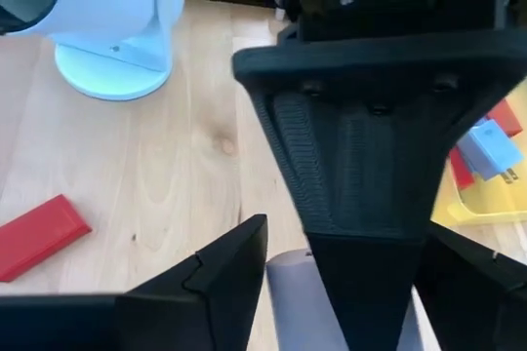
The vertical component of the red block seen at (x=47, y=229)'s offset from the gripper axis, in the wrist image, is 0.07 m down.
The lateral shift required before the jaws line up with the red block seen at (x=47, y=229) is 0.21 m to the left.
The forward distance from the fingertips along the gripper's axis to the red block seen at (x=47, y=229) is 0.11 m.
